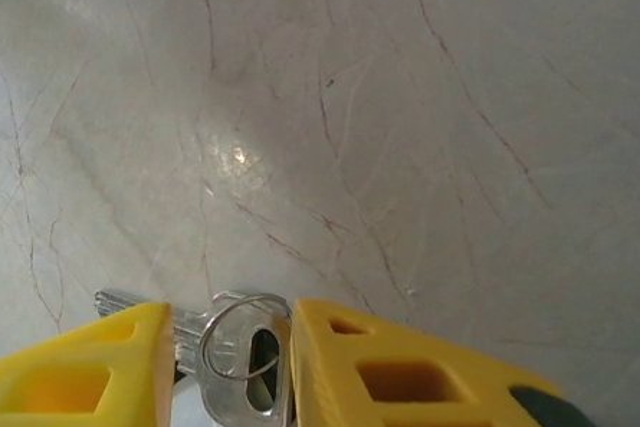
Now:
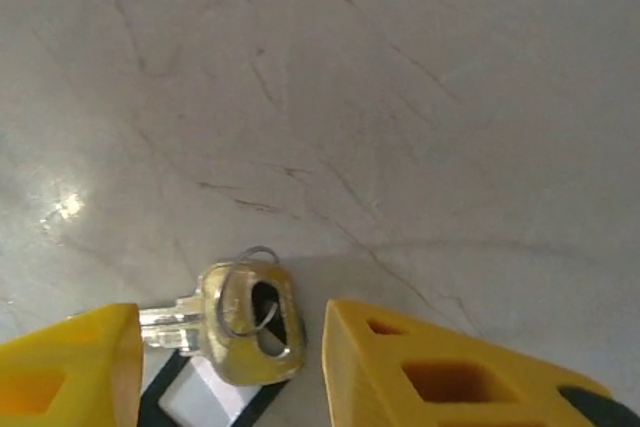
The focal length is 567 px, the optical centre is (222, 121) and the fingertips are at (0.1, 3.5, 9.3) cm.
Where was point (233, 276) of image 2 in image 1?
[236, 312]
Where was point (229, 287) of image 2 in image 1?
[228, 321]
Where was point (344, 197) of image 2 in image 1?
[379, 272]
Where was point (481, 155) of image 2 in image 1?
[560, 284]
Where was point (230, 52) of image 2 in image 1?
[300, 75]
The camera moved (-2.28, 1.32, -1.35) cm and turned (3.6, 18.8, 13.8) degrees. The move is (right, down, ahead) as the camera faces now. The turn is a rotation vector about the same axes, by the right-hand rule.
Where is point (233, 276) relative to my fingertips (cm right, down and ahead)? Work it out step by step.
Match in image 1: (236, 312)
Lens distortion: small
With the camera's turn undone = (236, 312) rotated by (-3.6, -18.8, -13.8) degrees = (98, 373)
Shift in x = 98 - 233 = -135 px
Pixels from centre = 98 - 222 = -124 px
Depth = (focal length · move right - pixels from centre · move ahead) / shift = (567 · (-2.28) - (-124) · (-1.35)) / (-135) = (-1292.76 - 167.4) / (-135) = -1460.16 / (-135) = 10.8 cm
Right of the camera = (x - centre x) · depth / focal length = (233 - 222) · 10.8 / 567 = 0.2 cm
Down from the camera = (y - centre y) · depth / focal length = (276 - 121) · 10.8 / 567 = 3.0 cm
From the fingertips = (right, down, depth) - fingertips = (0.2, 3.0, 10.8) - (0.1, 3.5, 9.3) = (0.1, -0.5, 1.5) cm
If I closed now, would that point be between the fingertips? no
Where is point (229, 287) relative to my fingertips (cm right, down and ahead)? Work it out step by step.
Match in image 1: (228, 321)
Lens distortion: small
With the camera's turn undone = (228, 321) rotated by (-3.6, -18.8, -13.8) degrees = (92, 386)
Shift in x = 92 - 229 = -137 px
Pixels from centre = 92 - 222 = -130 px
Depth = (focal length · move right - pixels from centre · move ahead) / shift = (567 · (-2.28) - (-130) · (-1.35)) / (-137) = (-1292.76 - 175.5) / (-137) = -1468.26 / (-137) = 10.7 cm
Right of the camera = (x - centre x) · depth / focal length = (229 - 222) · 10.7 / 567 = 0.1 cm
Down from the camera = (y - centre y) · depth / focal length = (287 - 121) · 10.7 / 567 = 3.1 cm
From the fingertips = (right, down, depth) - fingertips = (0.1, 3.1, 10.7) - (0.1, 3.5, 9.3) = (0.0, -0.4, 1.4) cm
If I closed now, would that point be between the fingertips? maybe
